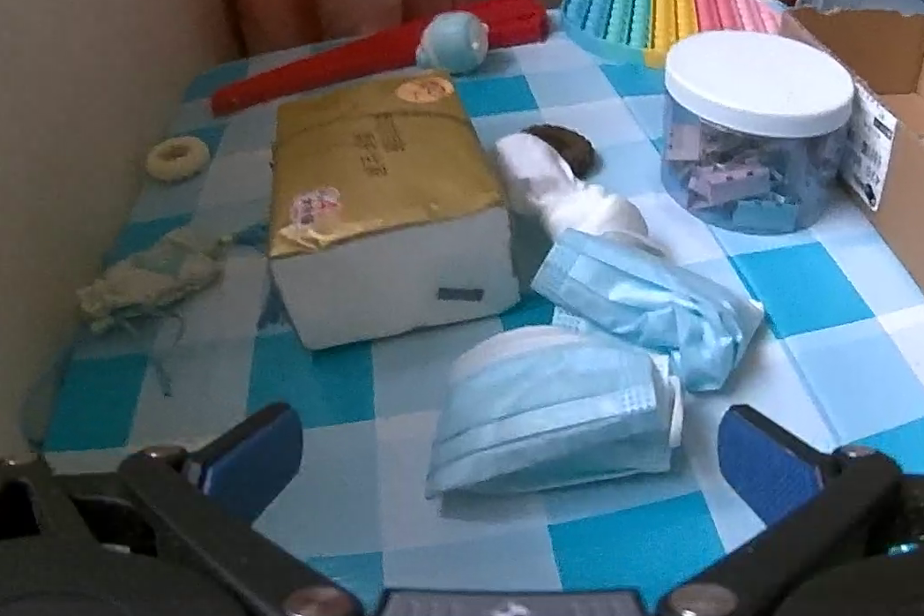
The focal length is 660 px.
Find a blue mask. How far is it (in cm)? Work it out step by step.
Pixel: (657, 304)
Endpoints: (548, 254), (742, 356)
Size in the image = √((742 - 548)² + (356 - 254)²) = 219 px
True size ≈ 8.2 cm
Distance from the camera = focal length · true size / size in the image = 660 · 8.2 / 219 = 24.7 cm
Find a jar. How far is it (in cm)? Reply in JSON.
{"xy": [755, 106], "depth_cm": 27.3}
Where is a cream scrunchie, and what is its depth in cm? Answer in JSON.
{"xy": [176, 157], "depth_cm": 39.7}
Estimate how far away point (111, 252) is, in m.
0.333
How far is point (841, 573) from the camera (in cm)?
5.5
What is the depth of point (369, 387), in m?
0.252
